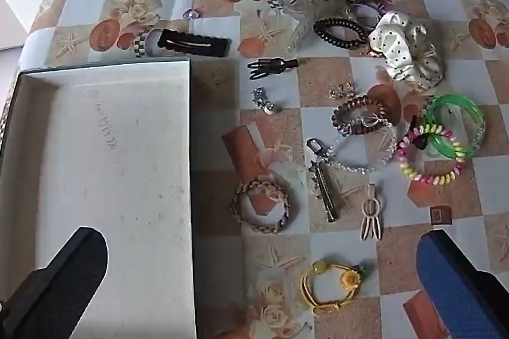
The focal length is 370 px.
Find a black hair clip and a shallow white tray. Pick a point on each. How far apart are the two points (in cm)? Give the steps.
Black hair clip: pixel (263, 68), depth ≈ 40.9 cm
Shallow white tray: pixel (97, 140), depth ≈ 36.6 cm
Gap across the image ≈ 19.4 cm
Depth gap = 40.9 - 36.6 = 4.3 cm
Total distance = √(gap across the image² + depth gap²) = √(19.4² + 4.3²) = 19.9 cm
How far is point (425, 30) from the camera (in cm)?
39.3
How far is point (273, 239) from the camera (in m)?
0.33
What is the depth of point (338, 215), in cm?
34.1
